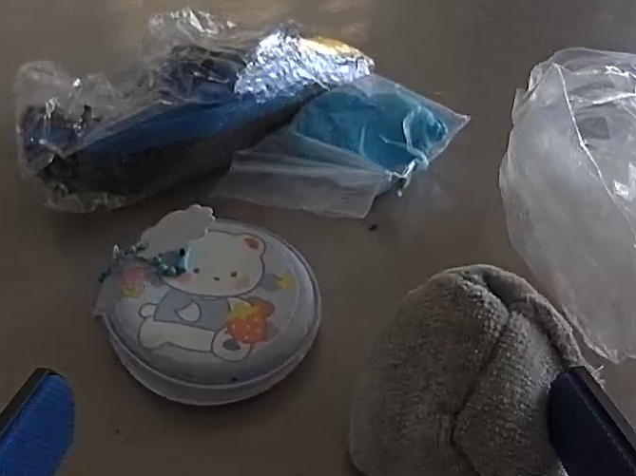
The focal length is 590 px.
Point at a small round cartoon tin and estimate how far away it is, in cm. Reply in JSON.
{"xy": [210, 321], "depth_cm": 13.9}
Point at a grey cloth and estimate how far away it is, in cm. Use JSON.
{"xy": [448, 411], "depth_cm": 10.6}
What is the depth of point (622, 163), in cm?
13.6
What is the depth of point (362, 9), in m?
0.312
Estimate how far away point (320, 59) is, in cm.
21.0
